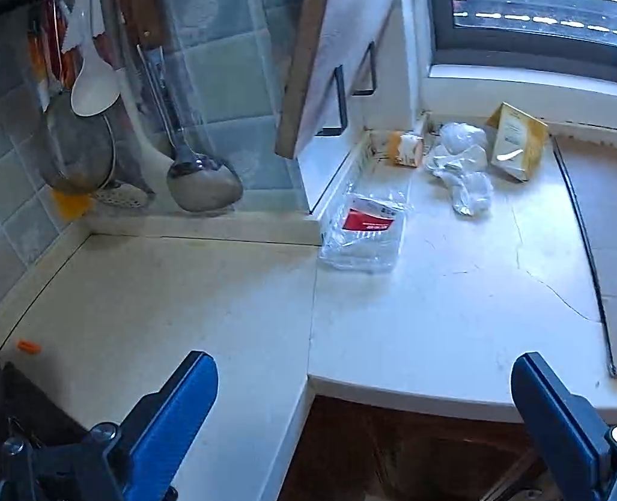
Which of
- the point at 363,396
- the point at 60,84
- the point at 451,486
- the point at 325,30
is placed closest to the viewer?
the point at 325,30

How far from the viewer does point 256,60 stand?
13.68 inches

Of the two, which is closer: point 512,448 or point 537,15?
point 512,448

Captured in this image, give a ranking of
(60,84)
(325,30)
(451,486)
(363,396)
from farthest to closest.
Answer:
(451,486) > (60,84) > (363,396) > (325,30)

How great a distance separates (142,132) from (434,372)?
1.372 ft

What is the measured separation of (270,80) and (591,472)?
396 millimetres

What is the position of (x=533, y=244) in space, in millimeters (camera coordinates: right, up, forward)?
(273, 7, 392)

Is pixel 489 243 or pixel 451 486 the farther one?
pixel 451 486

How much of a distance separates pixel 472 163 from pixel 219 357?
0.441 meters

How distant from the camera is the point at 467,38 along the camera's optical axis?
65.5cm

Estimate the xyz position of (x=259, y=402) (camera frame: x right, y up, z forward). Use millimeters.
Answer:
(-49, -142, 326)

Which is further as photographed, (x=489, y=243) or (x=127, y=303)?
(x=127, y=303)

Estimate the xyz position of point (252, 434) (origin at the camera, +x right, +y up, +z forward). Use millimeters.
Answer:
(-54, -164, 302)

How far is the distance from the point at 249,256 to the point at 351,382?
0.234 m

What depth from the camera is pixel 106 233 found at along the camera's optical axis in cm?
64.4

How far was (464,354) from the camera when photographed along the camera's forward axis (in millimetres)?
312

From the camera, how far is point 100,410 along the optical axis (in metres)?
0.348

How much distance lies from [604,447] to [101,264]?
0.668 metres

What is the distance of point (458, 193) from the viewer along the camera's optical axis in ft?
1.587

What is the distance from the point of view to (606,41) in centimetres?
51.4

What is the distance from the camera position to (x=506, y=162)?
1.596 feet

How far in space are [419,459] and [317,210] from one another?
0.383 m

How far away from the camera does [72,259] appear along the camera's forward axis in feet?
2.004
